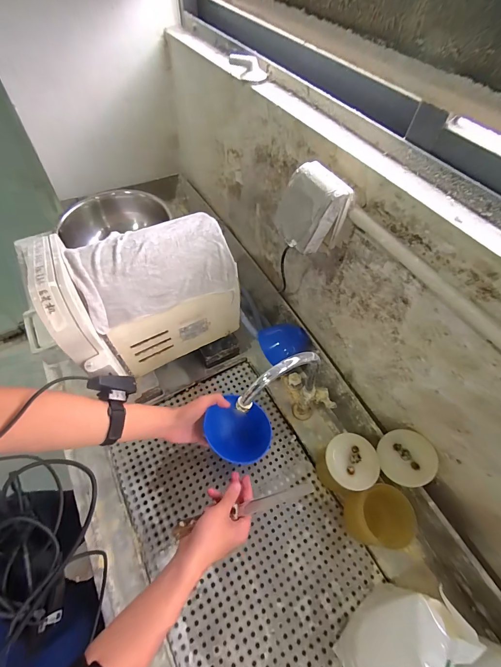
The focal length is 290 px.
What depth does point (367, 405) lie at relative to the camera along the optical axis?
0.688 metres

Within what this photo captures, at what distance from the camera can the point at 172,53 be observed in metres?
0.801

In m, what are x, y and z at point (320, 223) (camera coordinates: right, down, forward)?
(0.108, -0.171, 0.456)

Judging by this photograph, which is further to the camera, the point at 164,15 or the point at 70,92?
the point at 70,92

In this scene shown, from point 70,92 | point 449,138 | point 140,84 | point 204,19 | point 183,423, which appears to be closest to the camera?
point 449,138

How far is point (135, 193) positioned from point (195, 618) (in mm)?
1045

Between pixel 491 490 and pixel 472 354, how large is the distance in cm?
25.3

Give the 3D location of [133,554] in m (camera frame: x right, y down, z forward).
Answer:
(-0.227, 0.430, 0.571)

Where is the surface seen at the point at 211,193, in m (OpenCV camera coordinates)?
(-0.131, -0.476, 0.994)

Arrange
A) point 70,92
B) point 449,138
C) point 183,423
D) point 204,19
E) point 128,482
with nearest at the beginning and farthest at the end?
point 449,138 → point 183,423 → point 128,482 → point 204,19 → point 70,92

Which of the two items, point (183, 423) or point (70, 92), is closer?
point (183, 423)

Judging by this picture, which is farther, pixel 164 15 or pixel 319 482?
pixel 164 15

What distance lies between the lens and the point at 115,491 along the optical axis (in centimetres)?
62.6

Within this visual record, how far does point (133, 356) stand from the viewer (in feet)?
1.982

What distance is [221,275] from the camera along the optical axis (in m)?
0.582

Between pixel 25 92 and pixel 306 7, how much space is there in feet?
3.799

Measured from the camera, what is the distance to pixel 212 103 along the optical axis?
79.2cm

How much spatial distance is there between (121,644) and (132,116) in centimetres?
130.9

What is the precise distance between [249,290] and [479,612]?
848 millimetres

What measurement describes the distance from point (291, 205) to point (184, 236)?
21.4cm

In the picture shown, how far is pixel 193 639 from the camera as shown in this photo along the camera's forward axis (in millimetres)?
511

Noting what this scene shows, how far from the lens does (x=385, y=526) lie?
0.547 metres

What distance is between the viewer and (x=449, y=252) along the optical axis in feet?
1.290
